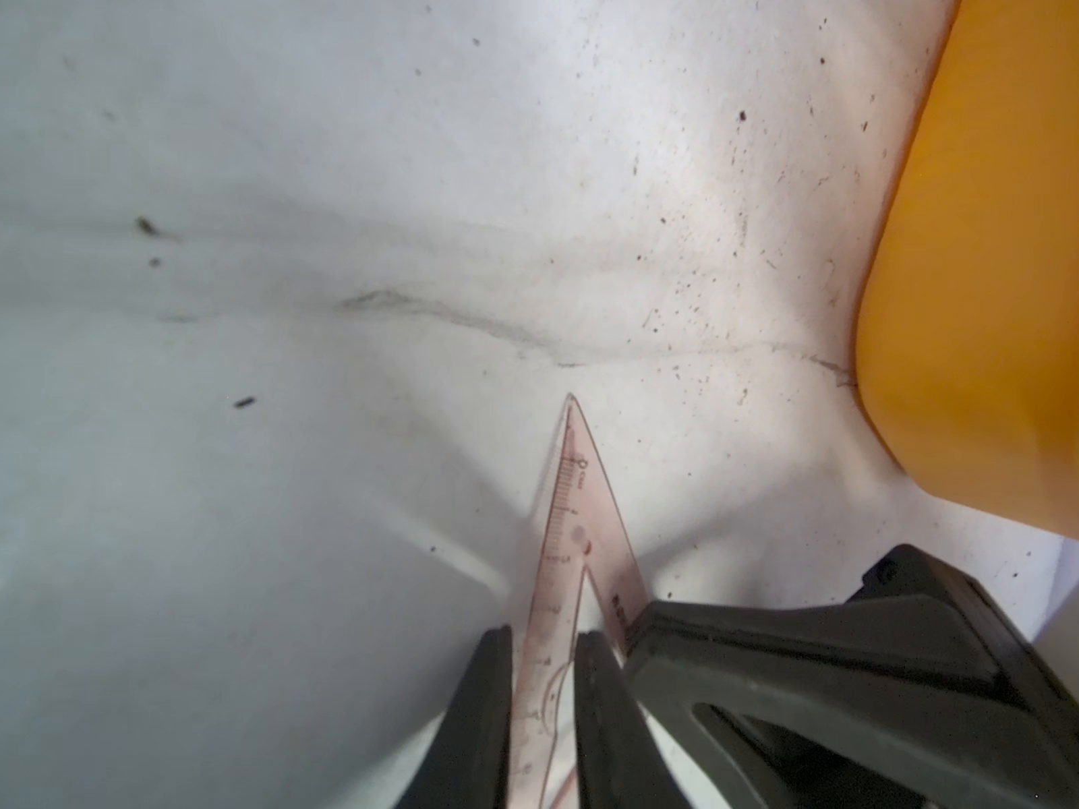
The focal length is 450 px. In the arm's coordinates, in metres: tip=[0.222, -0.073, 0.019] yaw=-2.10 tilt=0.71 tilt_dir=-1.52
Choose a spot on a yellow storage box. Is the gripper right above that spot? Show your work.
Yellow storage box: at (1019, 276)
Going straight down, the gripper lands at: (530, 637)
Offset right in the picture ≈ 0.146 m
Offset up in the picture ≈ 0.079 m
Picture right, in the arm's axes = (cos(yaw), sin(yaw)) = (cos(-2.10), sin(-2.10)) = (-0.505, -0.863)
Picture up, in the arm's axes = (-sin(yaw), cos(yaw)) = (0.863, -0.505)
Move = offset right × picture right + offset up × picture up = 0.146 × (-0.505, -0.863) + 0.079 × (0.863, -0.505) = (-0.006, -0.166) m
Goal = tip + move = (0.222, -0.073) + (-0.006, -0.166) = (0.216, -0.239) m
Distance to move = √((-0.006)² + (-0.166)²) = 0.166 m
Lined up (within 0.02 m)? 0.166 ≥ 0.02, so no
